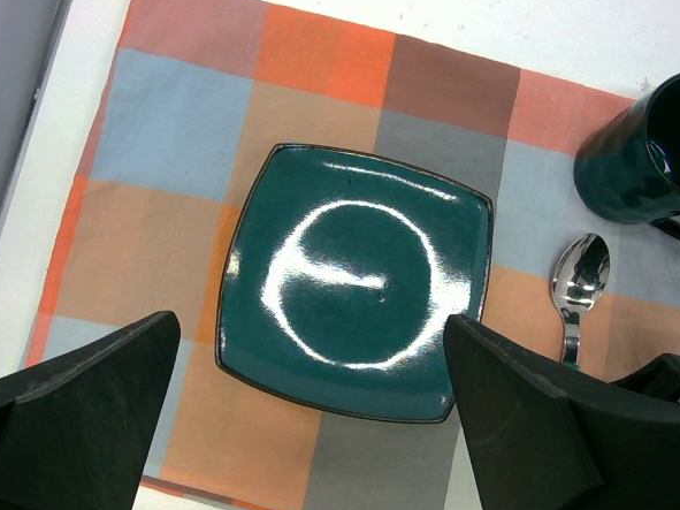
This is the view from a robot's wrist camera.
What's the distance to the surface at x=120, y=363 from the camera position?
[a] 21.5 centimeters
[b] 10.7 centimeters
[b]
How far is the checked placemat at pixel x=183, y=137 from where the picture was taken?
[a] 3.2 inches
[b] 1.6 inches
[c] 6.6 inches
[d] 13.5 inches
[d]
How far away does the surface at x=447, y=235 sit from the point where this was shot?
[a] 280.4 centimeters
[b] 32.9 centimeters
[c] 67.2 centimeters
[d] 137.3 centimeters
[b]
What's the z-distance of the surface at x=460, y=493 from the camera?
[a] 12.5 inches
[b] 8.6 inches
[a]
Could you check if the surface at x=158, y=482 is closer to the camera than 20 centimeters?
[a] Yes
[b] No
[b]
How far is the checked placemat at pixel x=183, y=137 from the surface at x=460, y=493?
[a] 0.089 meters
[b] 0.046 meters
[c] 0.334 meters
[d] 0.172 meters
[c]
